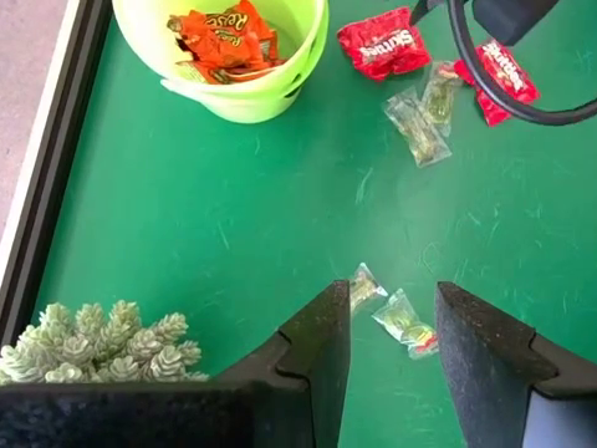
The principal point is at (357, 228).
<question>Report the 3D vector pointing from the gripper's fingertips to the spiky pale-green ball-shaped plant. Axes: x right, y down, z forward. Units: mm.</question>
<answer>(-182, 59, 146)</answer>
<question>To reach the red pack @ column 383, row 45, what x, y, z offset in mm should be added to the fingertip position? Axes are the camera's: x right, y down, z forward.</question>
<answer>(15, -200, 289)</answer>
